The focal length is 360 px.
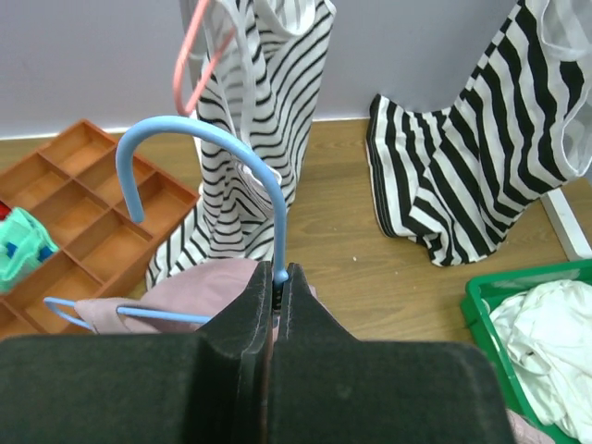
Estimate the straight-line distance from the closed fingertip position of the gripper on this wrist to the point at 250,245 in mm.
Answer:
368

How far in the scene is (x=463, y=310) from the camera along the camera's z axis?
0.507m

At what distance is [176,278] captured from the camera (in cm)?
46.8

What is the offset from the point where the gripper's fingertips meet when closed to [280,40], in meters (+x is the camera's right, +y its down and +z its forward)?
(-0.009, -0.176, 0.155)

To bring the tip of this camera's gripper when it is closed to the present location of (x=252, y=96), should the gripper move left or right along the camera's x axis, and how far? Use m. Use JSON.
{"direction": "left", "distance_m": 0.028}

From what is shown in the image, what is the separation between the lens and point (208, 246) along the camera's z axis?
492mm

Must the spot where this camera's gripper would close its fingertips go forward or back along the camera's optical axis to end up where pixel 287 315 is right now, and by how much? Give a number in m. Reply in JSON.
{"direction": "back", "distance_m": 0.060}

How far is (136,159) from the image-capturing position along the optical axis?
56.4 cm

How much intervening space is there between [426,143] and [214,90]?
51.1 centimetres

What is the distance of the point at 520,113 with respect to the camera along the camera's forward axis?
45.3 cm

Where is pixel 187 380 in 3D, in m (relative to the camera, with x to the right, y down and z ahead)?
(-0.011, 0.016, 0.037)

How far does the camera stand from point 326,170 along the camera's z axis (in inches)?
24.87

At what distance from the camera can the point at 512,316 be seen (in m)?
0.504

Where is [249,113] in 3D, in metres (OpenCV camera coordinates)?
(-0.039, -0.090, 0.287)

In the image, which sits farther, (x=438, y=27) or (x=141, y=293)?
(x=438, y=27)

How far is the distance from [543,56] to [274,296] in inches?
19.37

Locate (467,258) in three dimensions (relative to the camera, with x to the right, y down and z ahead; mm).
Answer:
(260, 49, 554)

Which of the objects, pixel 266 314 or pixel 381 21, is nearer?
pixel 266 314

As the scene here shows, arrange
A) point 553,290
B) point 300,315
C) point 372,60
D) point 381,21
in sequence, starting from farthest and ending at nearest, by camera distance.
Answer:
1. point 372,60
2. point 381,21
3. point 553,290
4. point 300,315

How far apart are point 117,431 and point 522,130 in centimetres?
53.1

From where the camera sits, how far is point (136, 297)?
0.489m

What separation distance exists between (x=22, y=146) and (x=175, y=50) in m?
0.323

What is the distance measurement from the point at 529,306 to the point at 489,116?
10.97 inches

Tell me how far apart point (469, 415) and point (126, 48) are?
0.642 metres

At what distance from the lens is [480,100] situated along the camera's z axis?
1.813 ft

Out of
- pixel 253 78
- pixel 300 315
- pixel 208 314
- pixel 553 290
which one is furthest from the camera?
pixel 553 290

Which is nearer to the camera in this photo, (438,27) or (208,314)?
(208,314)
